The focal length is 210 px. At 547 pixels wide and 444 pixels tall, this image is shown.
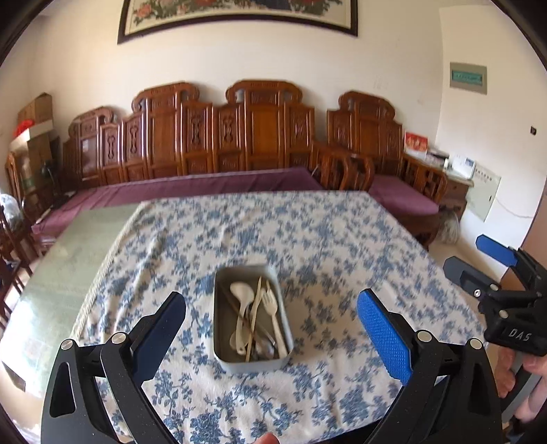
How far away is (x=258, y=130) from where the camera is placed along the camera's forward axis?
1.35m

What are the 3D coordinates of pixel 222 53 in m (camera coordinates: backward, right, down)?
(-1.107, -0.346, -1.173)

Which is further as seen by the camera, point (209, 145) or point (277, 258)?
point (209, 145)

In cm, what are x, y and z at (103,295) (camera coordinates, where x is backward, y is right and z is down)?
(-36.8, -40.7, 17.0)

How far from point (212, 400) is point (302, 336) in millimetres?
200

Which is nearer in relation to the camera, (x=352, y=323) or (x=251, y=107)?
(x=352, y=323)

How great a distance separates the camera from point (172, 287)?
0.43 meters

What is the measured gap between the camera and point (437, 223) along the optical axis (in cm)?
114.4

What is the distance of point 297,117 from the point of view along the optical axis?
1356 millimetres

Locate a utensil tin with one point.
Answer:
(253, 360)

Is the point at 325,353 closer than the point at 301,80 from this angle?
Yes

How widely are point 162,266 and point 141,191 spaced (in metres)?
0.90

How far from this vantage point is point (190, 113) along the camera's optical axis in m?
1.24

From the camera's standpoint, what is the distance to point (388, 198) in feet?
3.56

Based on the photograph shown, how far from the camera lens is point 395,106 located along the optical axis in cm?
140.6

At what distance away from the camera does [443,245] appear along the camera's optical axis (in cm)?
139.4

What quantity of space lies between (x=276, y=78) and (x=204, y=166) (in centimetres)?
80.2

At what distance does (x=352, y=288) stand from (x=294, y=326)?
17.2 centimetres
